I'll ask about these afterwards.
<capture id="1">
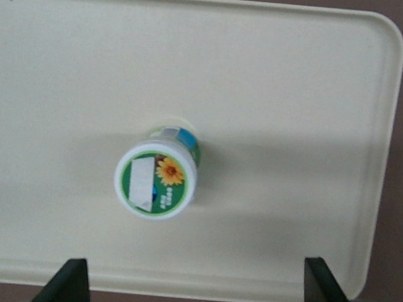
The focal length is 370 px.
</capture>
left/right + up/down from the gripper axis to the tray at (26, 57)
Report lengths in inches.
6.2 inches left, 3.8 inches up

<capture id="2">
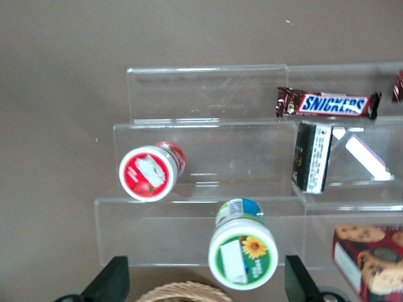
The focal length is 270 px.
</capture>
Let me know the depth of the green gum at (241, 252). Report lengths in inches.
8.2 inches

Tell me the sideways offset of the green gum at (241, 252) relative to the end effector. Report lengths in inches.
0.9 inches right

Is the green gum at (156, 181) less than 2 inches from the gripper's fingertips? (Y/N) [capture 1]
N

